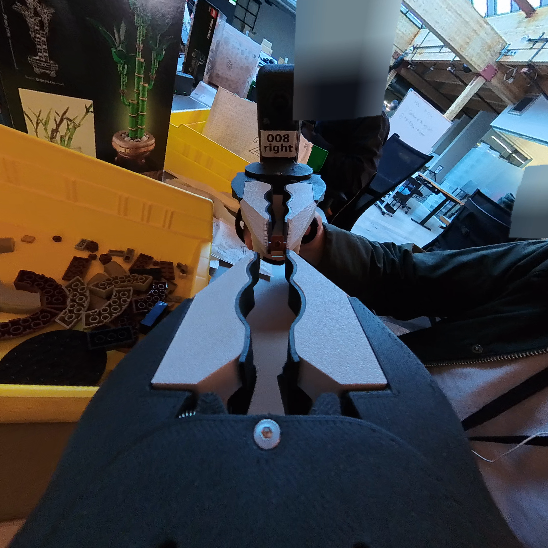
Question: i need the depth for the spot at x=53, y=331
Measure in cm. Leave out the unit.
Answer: 18.9

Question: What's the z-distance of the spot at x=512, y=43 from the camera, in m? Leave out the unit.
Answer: 4.238

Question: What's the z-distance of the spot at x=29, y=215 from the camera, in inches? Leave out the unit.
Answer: 9.6

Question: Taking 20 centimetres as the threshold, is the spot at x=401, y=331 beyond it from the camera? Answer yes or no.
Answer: yes

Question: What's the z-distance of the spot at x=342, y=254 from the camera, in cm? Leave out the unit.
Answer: 38.0

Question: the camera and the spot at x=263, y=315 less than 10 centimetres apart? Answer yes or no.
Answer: no

